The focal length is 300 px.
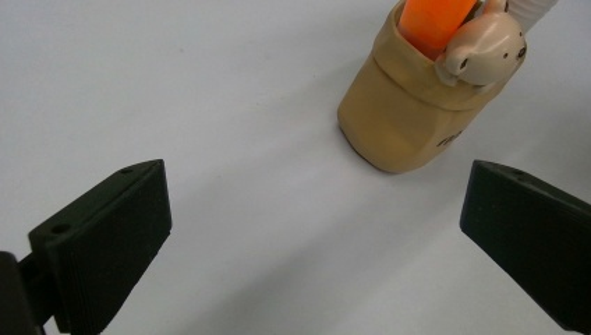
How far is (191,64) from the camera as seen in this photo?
21.7 centimetres

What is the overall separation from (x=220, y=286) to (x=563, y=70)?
1.177ft

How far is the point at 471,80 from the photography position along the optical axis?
0.122 m

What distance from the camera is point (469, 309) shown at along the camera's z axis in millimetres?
159

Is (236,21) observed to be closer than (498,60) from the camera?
No

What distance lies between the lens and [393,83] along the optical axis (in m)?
0.151

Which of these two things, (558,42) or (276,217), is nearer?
(276,217)

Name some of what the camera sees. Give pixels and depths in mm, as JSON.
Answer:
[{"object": "holder", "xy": [407, 116], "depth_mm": 157}, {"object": "orange marker", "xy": [434, 21], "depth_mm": 128}]

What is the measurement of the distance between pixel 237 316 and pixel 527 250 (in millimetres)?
119

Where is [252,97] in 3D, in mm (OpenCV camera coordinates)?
(-30, -49, 211)

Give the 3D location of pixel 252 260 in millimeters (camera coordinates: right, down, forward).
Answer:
(-22, 47, 155)

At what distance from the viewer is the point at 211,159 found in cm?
18.1

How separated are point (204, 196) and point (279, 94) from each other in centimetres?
9.2

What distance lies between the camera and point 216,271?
0.150 metres

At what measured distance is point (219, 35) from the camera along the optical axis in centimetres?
23.8

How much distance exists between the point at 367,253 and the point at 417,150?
0.064m

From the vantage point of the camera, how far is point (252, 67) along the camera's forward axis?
0.739ft

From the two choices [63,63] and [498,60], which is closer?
[498,60]
